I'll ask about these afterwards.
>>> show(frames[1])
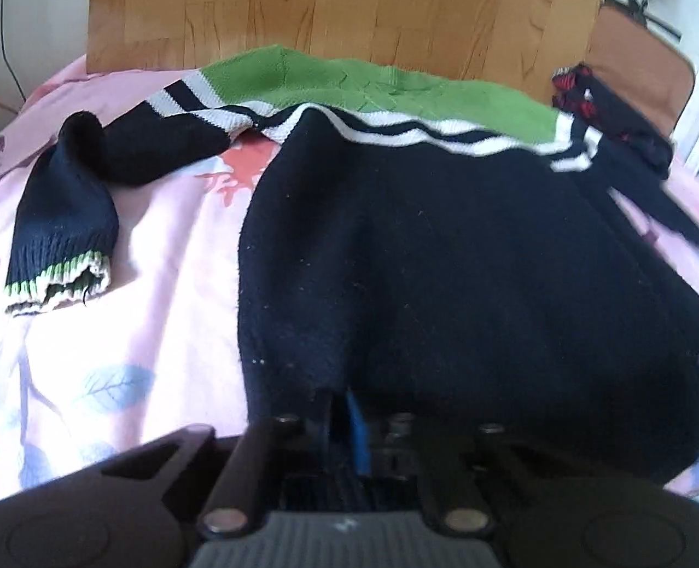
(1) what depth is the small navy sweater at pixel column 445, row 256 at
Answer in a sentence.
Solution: The small navy sweater at pixel column 445, row 256 has a depth from the camera of 22.6 cm.
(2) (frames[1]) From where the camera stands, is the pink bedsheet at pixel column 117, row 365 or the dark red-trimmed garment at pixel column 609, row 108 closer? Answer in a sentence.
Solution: Of the two, the pink bedsheet at pixel column 117, row 365 and the dark red-trimmed garment at pixel column 609, row 108, the one nearest the camera is the pink bedsheet.
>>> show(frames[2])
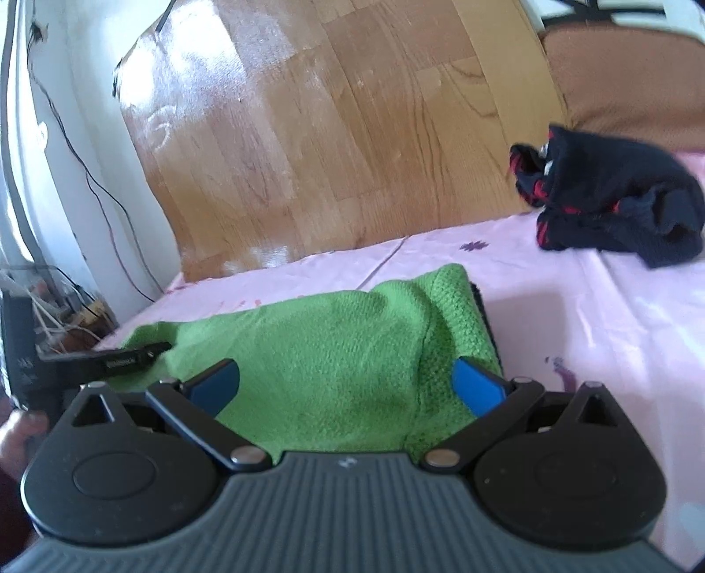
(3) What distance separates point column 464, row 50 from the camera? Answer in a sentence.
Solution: The scene depth at point column 464, row 50 is 31.8 cm.
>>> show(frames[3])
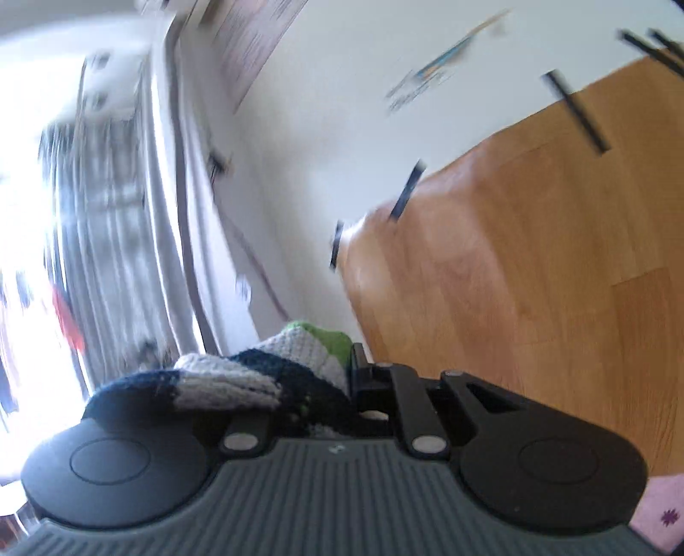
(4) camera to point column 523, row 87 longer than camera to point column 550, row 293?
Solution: no
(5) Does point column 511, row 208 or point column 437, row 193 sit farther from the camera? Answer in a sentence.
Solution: Of point column 511, row 208 and point column 437, row 193, the one farther from the camera is point column 437, row 193.
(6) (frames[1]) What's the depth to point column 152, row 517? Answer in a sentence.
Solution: In camera coordinates, point column 152, row 517 has a depth of 5.3 cm.
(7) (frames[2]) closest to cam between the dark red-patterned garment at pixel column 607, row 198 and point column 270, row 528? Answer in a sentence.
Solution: Between the dark red-patterned garment at pixel column 607, row 198 and point column 270, row 528, the one more in the foreground is point column 270, row 528.
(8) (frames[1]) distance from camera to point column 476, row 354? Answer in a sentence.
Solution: As far as I can tell, point column 476, row 354 is 17.1 cm from the camera.
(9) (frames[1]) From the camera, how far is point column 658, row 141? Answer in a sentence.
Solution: From the lens, point column 658, row 141 is about 44.0 cm away.
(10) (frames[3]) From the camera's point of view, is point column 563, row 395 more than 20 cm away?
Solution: yes
